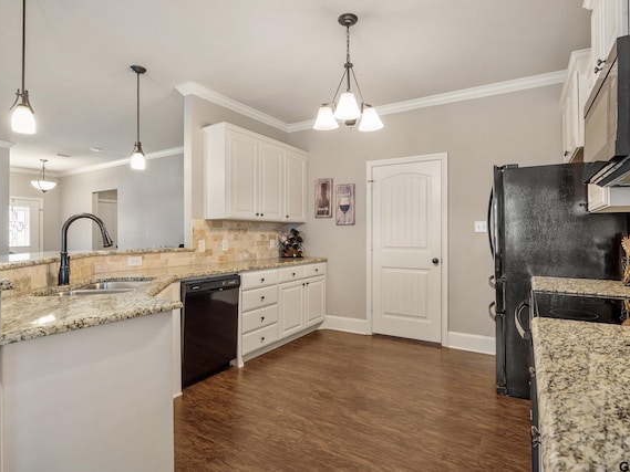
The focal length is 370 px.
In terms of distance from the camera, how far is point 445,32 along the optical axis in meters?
2.57

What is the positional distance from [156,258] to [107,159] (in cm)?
468

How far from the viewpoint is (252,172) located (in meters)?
3.77

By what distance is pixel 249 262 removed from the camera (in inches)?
145

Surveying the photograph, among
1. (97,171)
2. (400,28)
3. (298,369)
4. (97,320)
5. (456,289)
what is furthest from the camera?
(97,171)

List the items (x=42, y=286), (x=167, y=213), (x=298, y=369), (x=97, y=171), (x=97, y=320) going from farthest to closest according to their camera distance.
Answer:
1. (x=97, y=171)
2. (x=167, y=213)
3. (x=298, y=369)
4. (x=42, y=286)
5. (x=97, y=320)

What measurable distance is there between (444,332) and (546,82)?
251 centimetres

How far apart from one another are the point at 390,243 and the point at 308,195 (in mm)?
1242

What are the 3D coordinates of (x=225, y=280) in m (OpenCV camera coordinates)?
(-0.72, 0.36, 2.98)

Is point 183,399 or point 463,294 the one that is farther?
point 463,294

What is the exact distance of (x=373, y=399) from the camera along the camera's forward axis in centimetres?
252

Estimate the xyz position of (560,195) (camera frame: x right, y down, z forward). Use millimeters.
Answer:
(1629, -271, 2407)

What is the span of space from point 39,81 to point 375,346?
4.06m

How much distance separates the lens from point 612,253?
2298mm

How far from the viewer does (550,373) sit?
0.79 m

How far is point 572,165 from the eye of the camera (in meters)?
2.40

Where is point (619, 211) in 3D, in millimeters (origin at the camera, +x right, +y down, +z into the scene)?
(1864, -148, 2218)

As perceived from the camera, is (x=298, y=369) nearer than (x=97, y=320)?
No

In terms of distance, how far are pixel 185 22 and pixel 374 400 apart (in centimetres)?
285

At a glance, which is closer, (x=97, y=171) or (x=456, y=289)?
(x=456, y=289)

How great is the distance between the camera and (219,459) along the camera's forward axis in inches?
74.1

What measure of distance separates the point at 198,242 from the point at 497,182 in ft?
8.74

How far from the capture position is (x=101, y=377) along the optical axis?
1.25 meters
